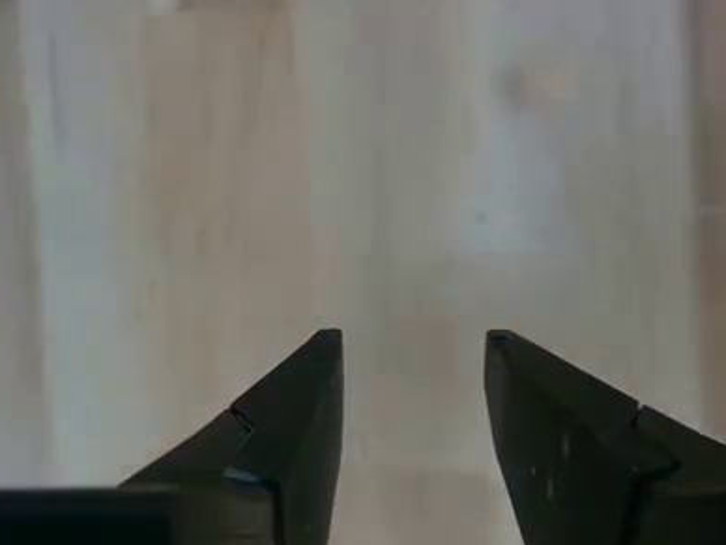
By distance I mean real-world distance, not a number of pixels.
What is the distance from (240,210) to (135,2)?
0.216 ft

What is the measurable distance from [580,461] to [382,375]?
0.256 ft

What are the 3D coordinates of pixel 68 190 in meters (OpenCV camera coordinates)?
(-0.086, -0.024, 0.178)

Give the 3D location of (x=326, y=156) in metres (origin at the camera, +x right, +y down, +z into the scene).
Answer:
(-0.009, -0.029, 0.150)

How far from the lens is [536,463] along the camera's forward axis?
0.090 m

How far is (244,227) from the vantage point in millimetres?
160

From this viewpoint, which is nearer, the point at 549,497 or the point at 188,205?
the point at 549,497

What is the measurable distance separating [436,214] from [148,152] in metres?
0.083

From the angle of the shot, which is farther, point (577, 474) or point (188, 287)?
point (188, 287)

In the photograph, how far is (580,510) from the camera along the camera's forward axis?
76mm

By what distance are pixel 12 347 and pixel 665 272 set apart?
0.186 meters

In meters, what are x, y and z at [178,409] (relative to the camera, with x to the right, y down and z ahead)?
(-0.051, 0.038, 0.171)

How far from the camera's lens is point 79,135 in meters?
0.176

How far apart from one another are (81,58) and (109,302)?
70mm

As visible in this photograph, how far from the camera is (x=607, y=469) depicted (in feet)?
0.225

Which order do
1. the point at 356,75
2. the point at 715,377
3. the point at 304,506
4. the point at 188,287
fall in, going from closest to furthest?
the point at 304,506 → the point at 715,377 → the point at 356,75 → the point at 188,287

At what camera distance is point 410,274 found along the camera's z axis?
0.478 ft

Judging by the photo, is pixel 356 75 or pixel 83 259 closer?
pixel 356 75

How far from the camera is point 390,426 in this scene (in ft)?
0.494

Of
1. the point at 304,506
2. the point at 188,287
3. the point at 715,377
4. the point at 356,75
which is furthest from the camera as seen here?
the point at 188,287

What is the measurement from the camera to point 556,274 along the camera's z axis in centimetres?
13.4

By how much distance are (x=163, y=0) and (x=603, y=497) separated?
15.8 centimetres

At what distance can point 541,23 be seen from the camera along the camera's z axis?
0.430 ft
